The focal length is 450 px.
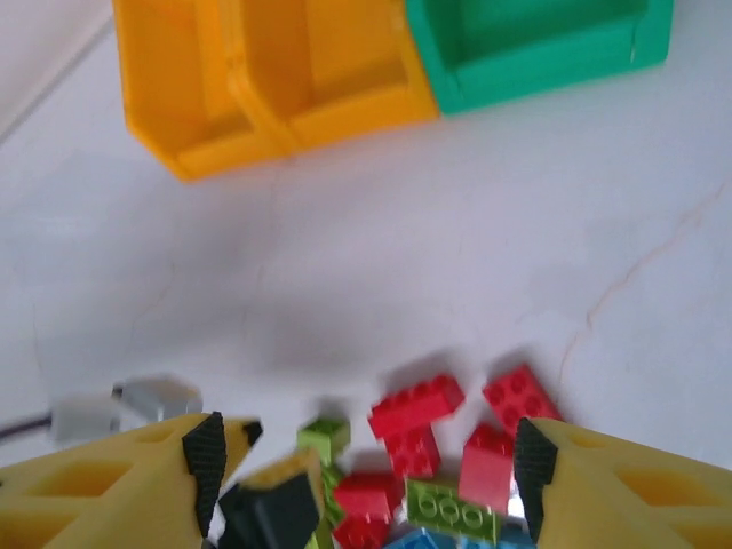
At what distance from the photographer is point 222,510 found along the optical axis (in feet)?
0.785

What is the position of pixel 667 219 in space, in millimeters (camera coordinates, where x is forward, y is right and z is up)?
(258, 176, 32)

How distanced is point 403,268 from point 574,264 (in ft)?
0.386

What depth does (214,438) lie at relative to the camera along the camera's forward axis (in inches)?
3.49

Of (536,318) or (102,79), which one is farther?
(102,79)

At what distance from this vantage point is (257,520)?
0.238 meters

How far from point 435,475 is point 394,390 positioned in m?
0.068

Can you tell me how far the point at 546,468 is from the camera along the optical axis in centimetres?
7.9

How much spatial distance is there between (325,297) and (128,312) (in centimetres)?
26.2

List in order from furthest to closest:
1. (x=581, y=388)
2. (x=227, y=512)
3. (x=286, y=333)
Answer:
(x=286, y=333) → (x=581, y=388) → (x=227, y=512)

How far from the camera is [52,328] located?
0.573 m

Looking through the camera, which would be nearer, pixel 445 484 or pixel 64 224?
pixel 445 484

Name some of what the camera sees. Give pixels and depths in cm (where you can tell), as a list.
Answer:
- orange bins [225,95]
- green bin [538,46]: 24.1 cm

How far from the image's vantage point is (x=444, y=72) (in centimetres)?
25.9

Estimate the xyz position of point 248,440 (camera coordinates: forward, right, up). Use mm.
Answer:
(331, -85, -123)

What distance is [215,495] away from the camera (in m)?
0.091

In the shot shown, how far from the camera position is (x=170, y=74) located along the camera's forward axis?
386mm

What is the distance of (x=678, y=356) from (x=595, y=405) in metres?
0.056
